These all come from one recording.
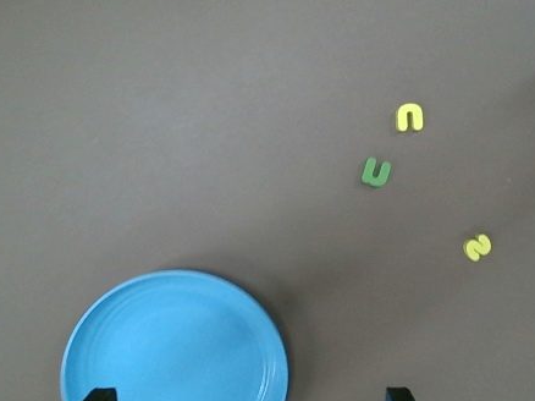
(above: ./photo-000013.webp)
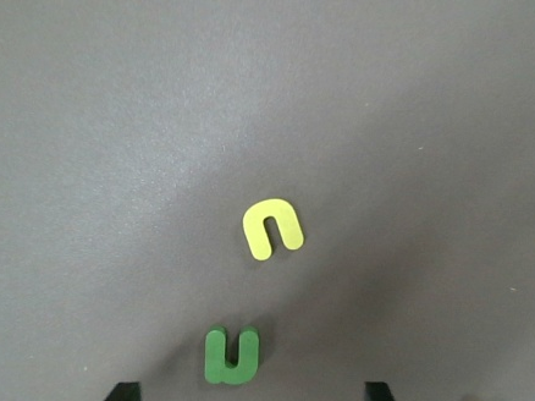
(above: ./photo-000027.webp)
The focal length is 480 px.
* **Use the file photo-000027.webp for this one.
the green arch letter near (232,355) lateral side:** left
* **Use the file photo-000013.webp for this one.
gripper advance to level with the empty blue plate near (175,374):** 10.5 inches
